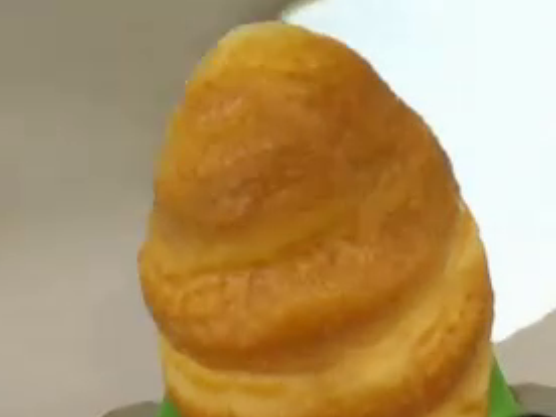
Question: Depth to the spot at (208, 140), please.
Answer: 9.1 cm

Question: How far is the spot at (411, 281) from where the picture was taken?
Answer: 9.4 cm

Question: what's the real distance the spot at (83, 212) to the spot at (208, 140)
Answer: 24.8 cm

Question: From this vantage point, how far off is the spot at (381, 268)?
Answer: 9.2 cm

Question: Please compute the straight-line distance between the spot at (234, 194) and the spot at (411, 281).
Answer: 2.6 cm

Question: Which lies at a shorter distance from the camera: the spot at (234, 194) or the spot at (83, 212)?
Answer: the spot at (234, 194)

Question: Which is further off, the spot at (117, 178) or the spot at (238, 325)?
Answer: the spot at (117, 178)

